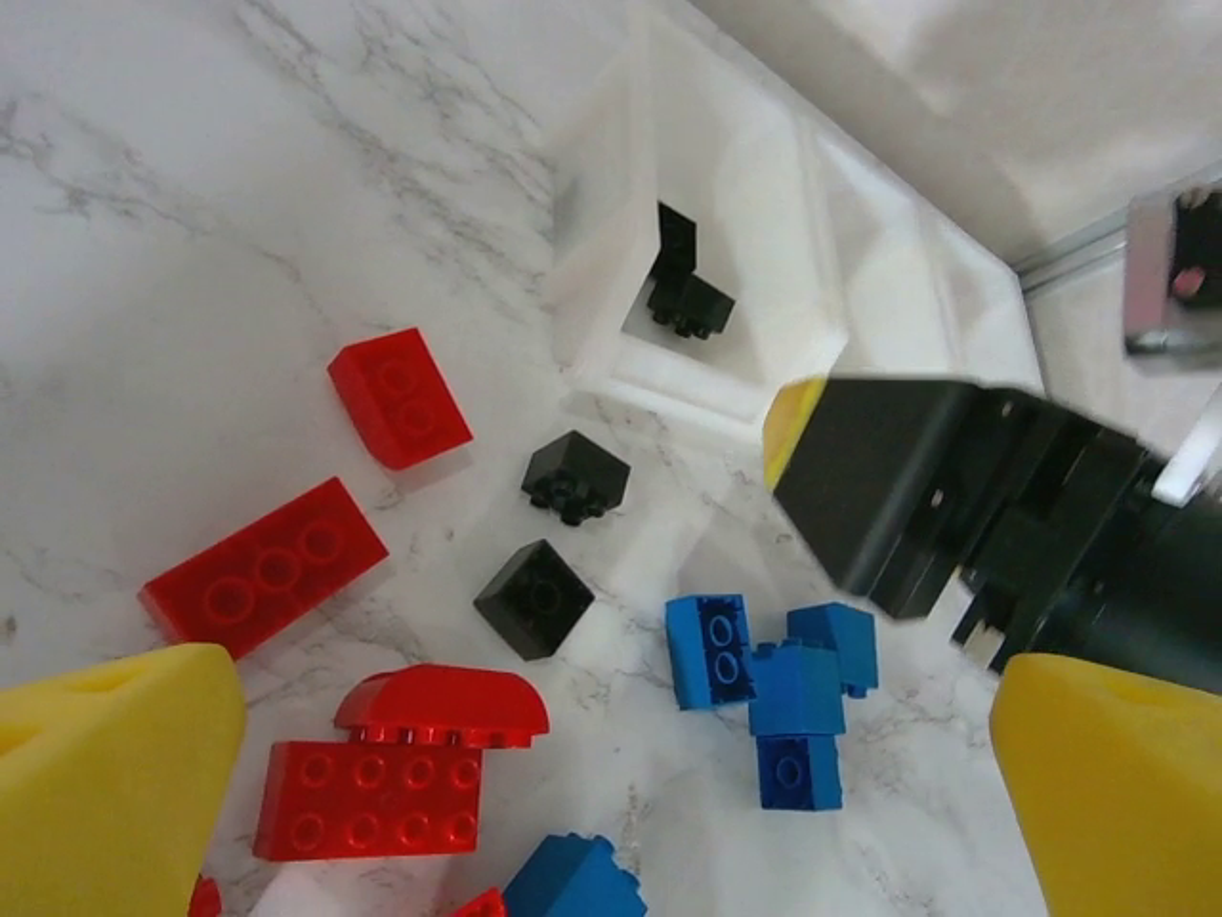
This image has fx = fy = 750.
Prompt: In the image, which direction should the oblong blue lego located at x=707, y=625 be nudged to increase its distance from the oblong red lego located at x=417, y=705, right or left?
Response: right

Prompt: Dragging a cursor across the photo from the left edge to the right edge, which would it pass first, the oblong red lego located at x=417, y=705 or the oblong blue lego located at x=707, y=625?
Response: the oblong red lego

